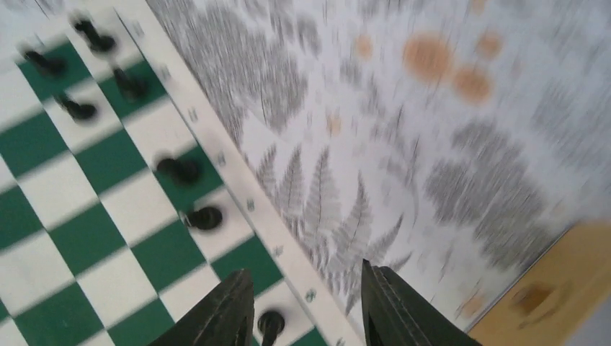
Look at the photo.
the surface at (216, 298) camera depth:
72 millimetres
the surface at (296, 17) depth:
235 millimetres
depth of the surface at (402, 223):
222 millimetres
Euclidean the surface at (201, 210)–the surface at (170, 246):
32 millimetres
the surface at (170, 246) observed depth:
203 millimetres
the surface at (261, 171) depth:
217 millimetres
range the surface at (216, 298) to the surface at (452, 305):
202 millimetres
